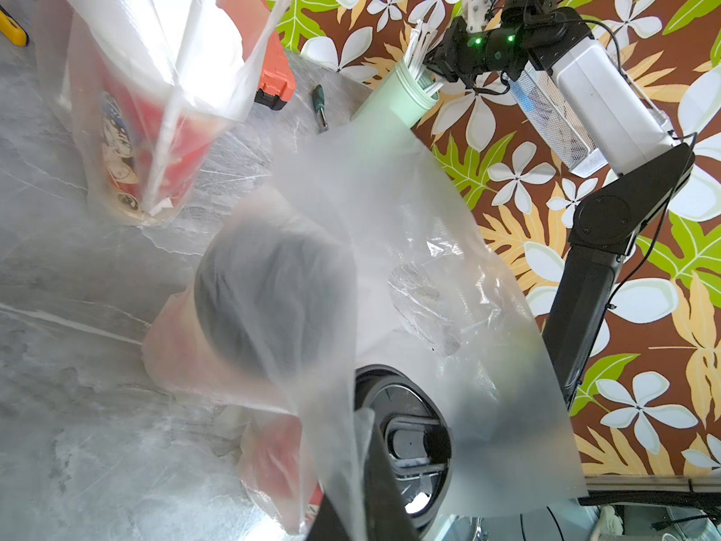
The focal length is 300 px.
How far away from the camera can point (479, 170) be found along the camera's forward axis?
0.778 metres

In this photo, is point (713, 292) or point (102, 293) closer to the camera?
point (102, 293)

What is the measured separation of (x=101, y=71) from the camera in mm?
180

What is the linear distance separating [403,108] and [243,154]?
0.327 m

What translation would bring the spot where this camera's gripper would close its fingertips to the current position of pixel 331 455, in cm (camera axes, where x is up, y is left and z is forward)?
(0.6, 0.7, -2.0)

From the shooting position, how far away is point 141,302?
0.272 meters

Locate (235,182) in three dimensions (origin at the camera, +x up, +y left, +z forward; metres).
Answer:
(0.107, 0.163, 0.392)

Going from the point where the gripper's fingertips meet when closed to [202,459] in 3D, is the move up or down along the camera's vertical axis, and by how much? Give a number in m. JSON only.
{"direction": "down", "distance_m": 0.100}

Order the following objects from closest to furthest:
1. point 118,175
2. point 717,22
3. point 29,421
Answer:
point 29,421
point 118,175
point 717,22

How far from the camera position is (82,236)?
26.2 centimetres

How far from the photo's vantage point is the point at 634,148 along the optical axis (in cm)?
35.9

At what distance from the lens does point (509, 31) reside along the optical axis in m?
0.444

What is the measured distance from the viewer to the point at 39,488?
19.6 centimetres

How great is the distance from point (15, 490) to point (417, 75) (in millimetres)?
711

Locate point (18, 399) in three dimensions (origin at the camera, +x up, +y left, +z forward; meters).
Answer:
(-0.081, 0.232, 0.204)

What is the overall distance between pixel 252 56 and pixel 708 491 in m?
0.911

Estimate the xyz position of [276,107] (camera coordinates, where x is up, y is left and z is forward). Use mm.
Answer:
(249, 136, 489)

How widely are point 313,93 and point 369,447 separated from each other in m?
0.629

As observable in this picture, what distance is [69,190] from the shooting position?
0.882 ft

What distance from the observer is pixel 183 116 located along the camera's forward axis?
18.0 centimetres

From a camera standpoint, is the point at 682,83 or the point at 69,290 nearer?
the point at 69,290

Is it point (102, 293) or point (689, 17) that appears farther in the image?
point (689, 17)

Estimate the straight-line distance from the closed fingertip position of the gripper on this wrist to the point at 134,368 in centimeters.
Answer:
24.5

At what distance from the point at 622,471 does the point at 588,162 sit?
0.598m

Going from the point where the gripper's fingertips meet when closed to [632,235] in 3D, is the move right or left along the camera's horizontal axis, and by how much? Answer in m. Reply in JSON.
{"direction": "right", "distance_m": 0.320}

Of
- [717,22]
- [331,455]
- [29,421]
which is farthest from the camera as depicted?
[717,22]

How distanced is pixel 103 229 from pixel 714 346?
0.904 metres
